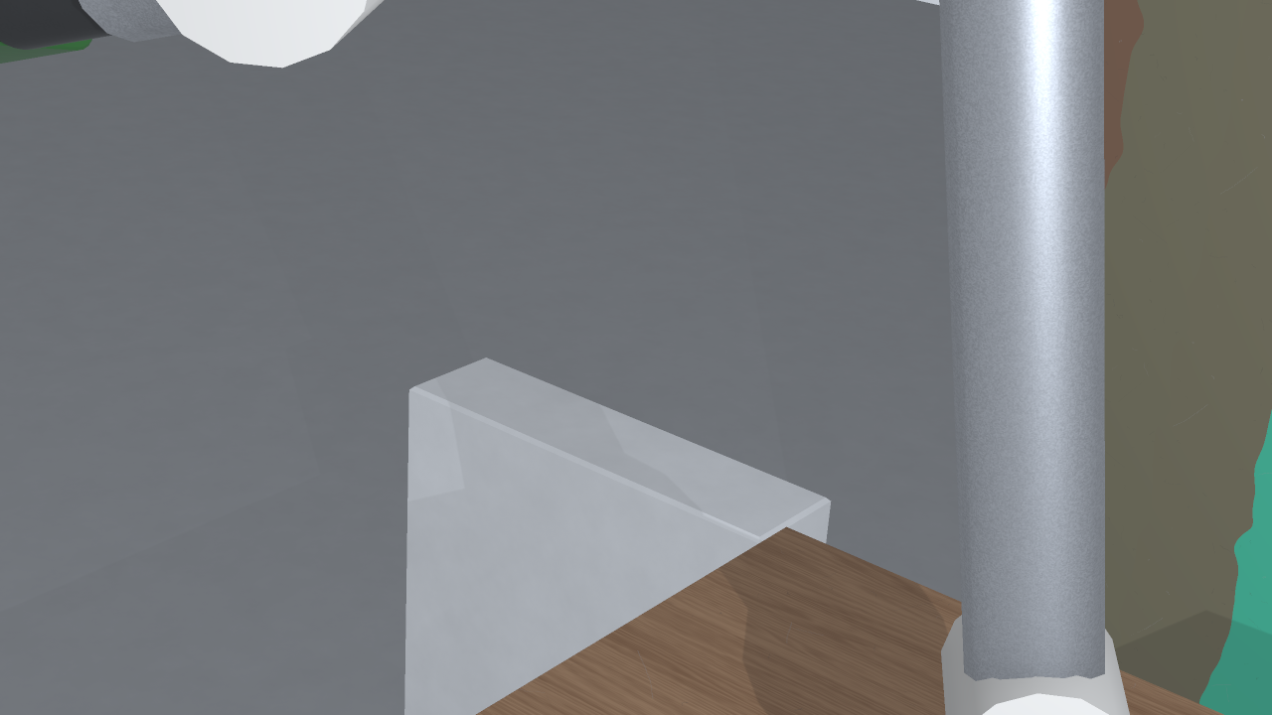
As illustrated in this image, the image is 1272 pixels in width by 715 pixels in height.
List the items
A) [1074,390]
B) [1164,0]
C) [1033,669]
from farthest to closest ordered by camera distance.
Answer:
1. [1164,0]
2. [1033,669]
3. [1074,390]

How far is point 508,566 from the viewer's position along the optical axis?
6.050ft

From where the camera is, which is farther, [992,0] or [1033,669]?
[1033,669]

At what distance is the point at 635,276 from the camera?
348.1 centimetres

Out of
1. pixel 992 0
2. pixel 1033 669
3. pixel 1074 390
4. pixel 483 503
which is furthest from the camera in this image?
pixel 483 503

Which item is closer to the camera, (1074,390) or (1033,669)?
(1074,390)

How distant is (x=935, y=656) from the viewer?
3.147 feet

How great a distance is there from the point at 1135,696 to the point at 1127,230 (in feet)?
1.31

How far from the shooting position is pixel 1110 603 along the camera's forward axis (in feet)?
4.34

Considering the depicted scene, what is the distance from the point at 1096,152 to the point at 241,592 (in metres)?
1.90

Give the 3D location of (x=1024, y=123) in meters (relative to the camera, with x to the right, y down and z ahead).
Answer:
(0.130, -0.078, 0.613)

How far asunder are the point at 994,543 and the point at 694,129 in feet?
12.32

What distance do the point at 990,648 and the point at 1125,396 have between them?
1.992 feet

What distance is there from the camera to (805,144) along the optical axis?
4.33 meters

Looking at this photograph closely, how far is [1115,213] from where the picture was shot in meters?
1.24

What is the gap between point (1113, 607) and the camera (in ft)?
4.34

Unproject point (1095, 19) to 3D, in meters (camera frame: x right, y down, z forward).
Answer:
(0.153, -0.112, 0.610)

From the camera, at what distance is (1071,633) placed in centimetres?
69.2

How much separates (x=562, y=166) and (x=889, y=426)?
136.5 cm

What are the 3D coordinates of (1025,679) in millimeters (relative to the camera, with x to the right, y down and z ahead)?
(148, 123, 698)

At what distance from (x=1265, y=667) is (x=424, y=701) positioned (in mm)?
1003

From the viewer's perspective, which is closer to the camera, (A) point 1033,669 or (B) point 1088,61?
(B) point 1088,61

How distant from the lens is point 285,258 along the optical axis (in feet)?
11.33
